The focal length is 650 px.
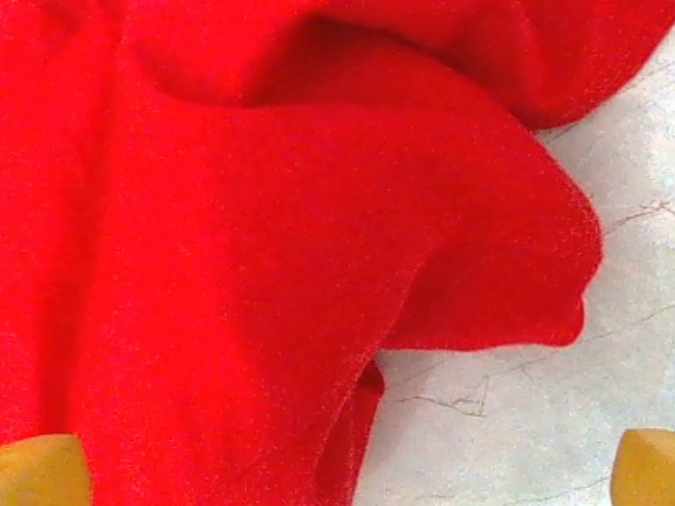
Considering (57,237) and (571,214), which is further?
(57,237)

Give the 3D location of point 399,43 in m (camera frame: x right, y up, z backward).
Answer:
(0.012, 0.041, -0.124)

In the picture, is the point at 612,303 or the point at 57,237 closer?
the point at 612,303

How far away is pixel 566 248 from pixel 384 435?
0.074 m

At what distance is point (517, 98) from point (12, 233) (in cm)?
13.7

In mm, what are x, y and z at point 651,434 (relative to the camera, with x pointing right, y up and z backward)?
(42, -24, -88)

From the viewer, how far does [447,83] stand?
4.78 inches

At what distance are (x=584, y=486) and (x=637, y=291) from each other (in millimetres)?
49

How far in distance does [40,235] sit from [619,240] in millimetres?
147

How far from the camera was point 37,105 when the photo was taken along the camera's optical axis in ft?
0.571

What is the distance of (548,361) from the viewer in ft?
0.505

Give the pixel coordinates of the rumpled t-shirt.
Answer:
[229,154]

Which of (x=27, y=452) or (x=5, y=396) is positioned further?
(x=5, y=396)

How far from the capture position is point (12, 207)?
6.97 inches

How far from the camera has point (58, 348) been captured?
179 mm

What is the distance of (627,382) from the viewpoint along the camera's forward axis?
0.149 meters

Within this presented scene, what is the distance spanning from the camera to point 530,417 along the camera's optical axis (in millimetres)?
157

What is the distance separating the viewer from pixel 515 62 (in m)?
0.124
